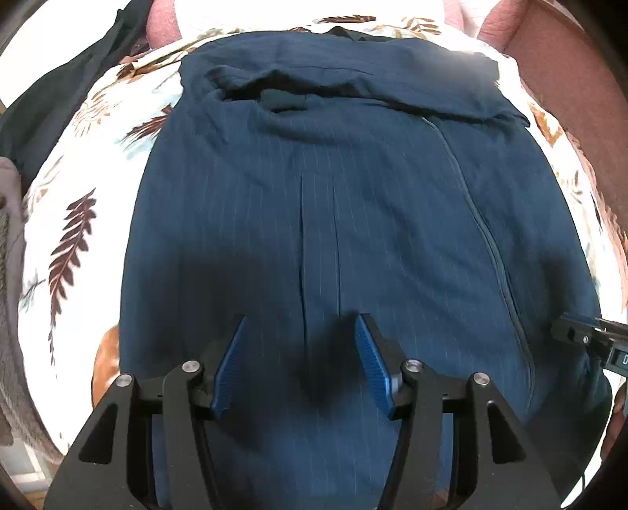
- What's the depth of the spot at (263, 445) in this frame?
- 10.6 centimetres
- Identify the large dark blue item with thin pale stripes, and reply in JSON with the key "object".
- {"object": "garment"}
- What's the distance to the spot at (119, 145) from the camera position?
- 21.1 centimetres
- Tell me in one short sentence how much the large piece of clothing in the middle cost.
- The photo can't show what the clothing cost, so I can't tell.
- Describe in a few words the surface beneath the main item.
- White fabric with a leaf print
- Work out whether the spot at (506, 323) or the spot at (218, 403) is the more distant one.
- the spot at (506, 323)
- From where this photo was taken, how far away is the dark navy pinstriped garment @ (353, 196)?
- 15.9 centimetres
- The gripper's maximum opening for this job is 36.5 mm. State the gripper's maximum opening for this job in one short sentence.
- The gripper's maximum opening is 36.5 mm.
